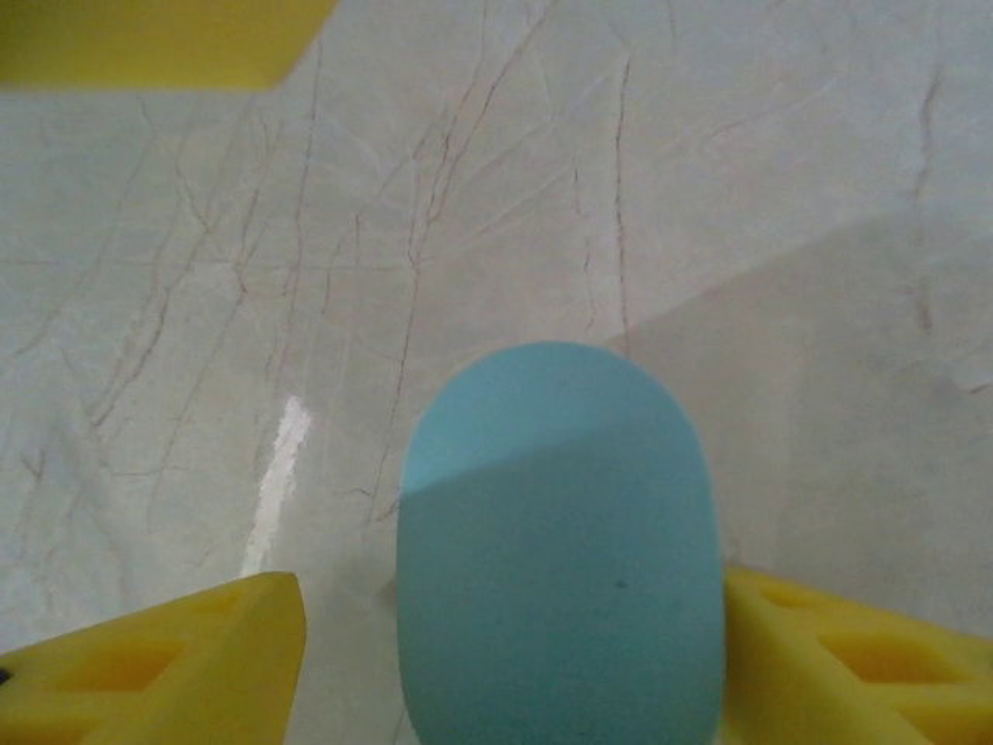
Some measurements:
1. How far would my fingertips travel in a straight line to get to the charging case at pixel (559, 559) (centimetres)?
around 2.5 cm
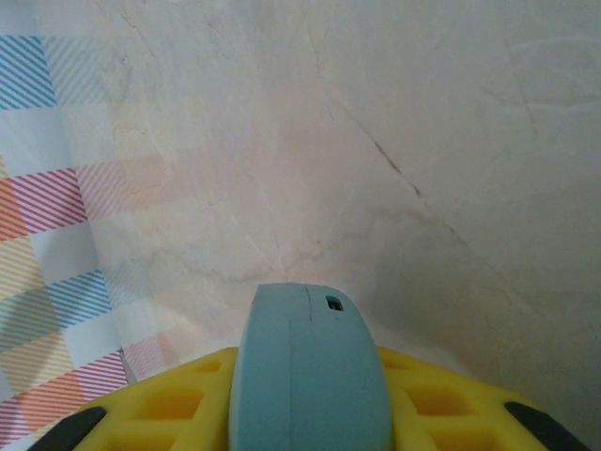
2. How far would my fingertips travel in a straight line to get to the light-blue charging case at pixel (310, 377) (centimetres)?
around 3.0 cm
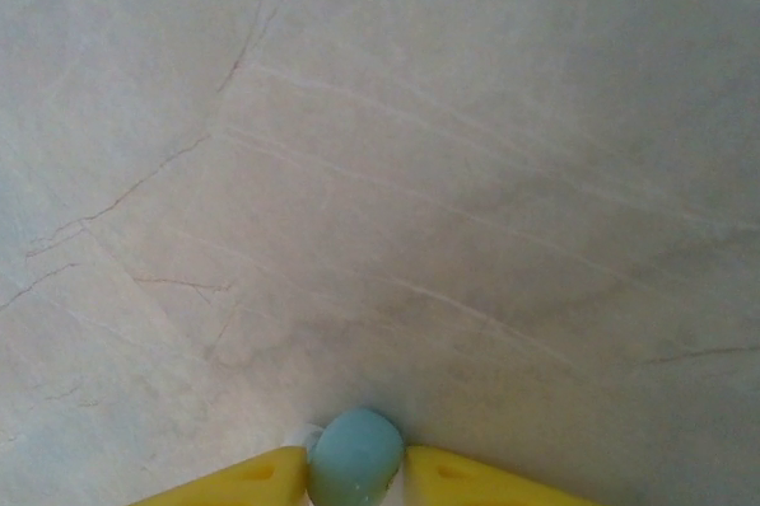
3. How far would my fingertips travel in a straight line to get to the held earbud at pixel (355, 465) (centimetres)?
around 0.9 cm
